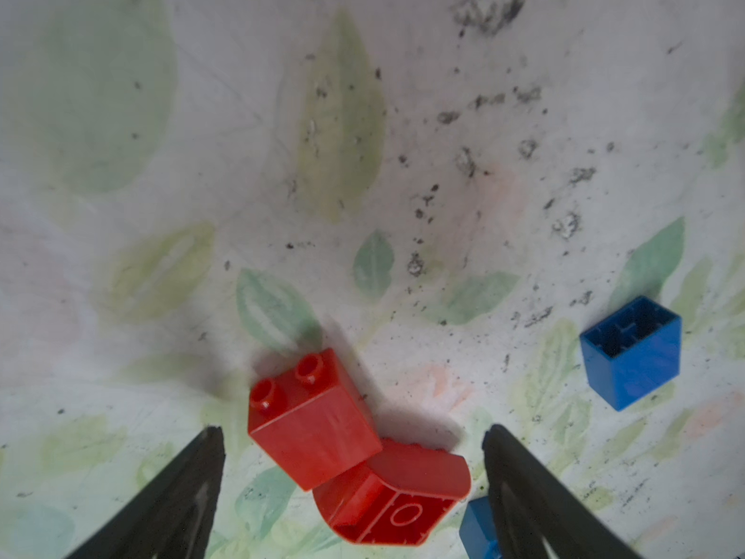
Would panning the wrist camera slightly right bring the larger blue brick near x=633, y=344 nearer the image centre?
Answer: yes
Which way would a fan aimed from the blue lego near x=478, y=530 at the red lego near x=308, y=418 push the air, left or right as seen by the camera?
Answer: left
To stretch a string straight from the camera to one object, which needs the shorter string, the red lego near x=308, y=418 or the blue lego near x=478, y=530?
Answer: the red lego
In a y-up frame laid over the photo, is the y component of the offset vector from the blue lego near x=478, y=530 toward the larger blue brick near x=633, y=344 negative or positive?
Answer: positive
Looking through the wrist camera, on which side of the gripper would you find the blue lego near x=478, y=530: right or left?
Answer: right
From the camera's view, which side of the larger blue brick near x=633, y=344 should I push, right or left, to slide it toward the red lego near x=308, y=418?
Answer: right
